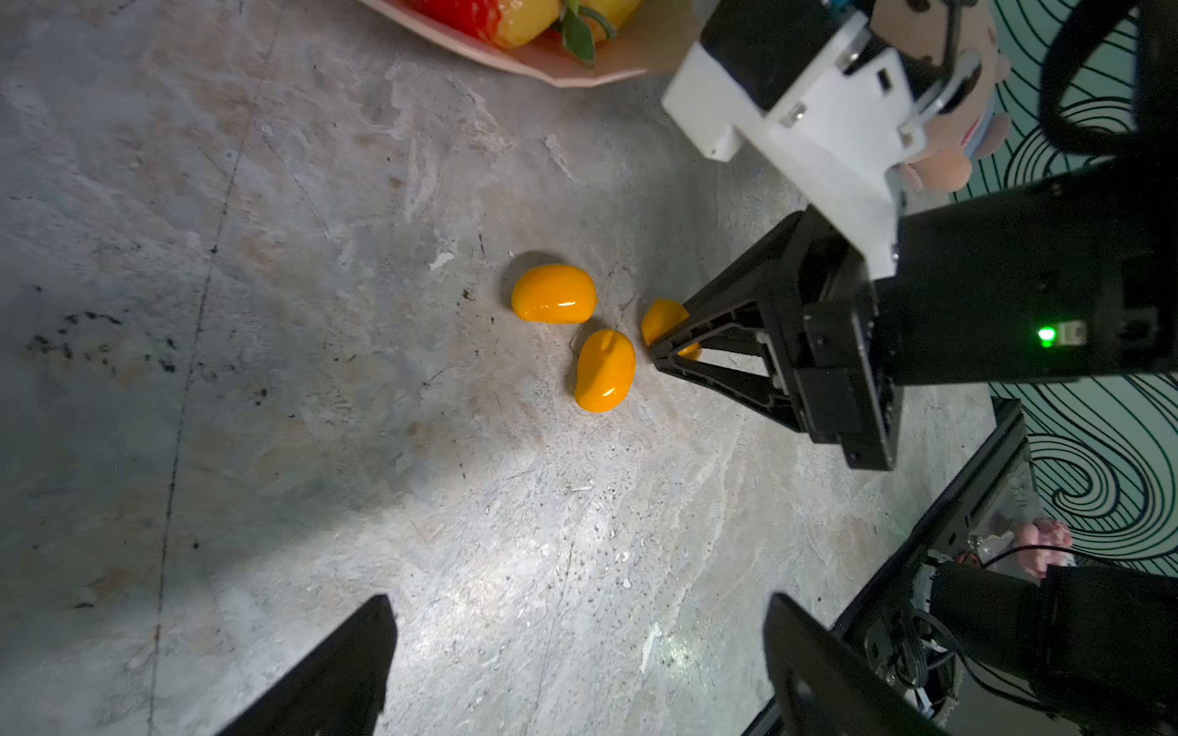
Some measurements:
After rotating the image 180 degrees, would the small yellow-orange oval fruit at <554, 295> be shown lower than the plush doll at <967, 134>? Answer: no
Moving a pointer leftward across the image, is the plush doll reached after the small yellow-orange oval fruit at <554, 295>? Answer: no
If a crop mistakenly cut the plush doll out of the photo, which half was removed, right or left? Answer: right
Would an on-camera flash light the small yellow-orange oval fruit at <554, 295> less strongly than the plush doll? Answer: no
